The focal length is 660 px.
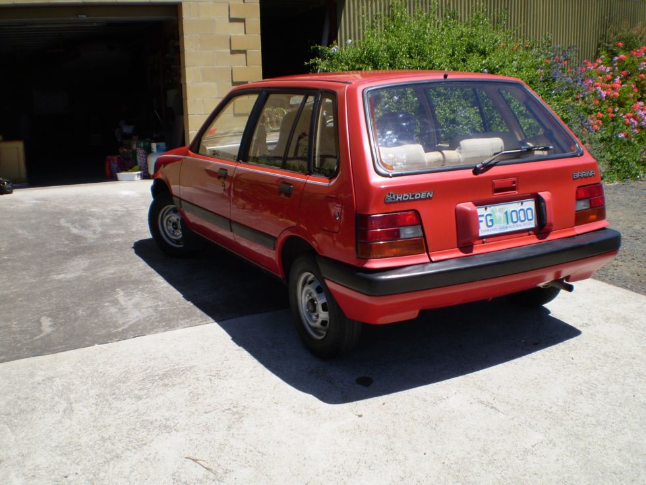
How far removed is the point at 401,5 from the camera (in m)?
11.8

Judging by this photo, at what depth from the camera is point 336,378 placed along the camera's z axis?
12.8 ft

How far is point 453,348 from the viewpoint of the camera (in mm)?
4262

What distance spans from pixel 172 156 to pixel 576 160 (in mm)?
3526

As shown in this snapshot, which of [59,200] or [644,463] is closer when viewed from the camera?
[644,463]

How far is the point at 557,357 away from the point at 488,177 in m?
1.24

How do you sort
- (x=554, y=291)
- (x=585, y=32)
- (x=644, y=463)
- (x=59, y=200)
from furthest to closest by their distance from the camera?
(x=585, y=32) → (x=59, y=200) → (x=554, y=291) → (x=644, y=463)

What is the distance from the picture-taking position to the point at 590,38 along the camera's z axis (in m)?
15.2

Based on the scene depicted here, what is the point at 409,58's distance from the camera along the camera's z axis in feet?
31.1

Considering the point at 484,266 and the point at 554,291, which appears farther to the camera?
the point at 554,291

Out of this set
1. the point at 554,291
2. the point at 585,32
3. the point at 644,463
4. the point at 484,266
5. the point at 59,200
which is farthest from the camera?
the point at 585,32

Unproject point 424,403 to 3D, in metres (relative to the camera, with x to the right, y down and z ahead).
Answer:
(0.55, 0.87, 3.58)

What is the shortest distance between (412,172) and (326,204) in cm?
51

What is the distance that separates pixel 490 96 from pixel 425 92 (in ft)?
1.73

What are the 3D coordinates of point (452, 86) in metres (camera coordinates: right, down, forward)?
(0.81, -0.97, 4.15)

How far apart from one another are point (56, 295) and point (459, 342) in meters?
3.28

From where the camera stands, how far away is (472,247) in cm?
369

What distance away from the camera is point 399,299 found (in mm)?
3500

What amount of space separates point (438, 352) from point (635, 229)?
3.96 m

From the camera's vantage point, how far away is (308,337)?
4.18 metres

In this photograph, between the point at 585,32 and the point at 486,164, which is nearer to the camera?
the point at 486,164

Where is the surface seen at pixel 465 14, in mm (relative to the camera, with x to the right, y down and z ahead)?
(2825, -4523, 13172)

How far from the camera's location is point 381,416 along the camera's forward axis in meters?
3.47
